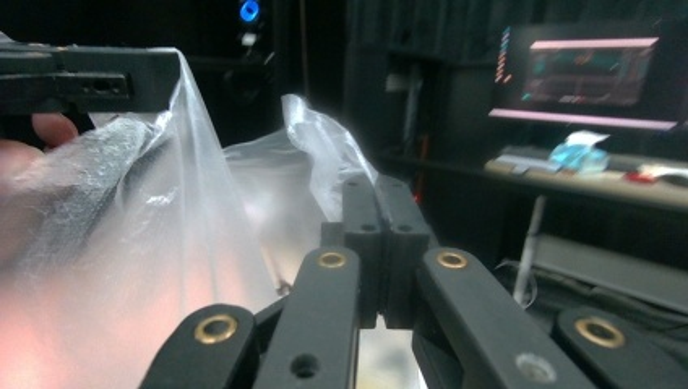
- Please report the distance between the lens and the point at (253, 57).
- about 1.399 m
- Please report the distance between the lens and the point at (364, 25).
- about 1.610 m
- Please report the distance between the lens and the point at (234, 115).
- about 1.415 m
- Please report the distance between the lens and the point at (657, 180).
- about 1.012 m
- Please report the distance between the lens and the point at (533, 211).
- about 1.553 m
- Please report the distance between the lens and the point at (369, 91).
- about 1.552 m
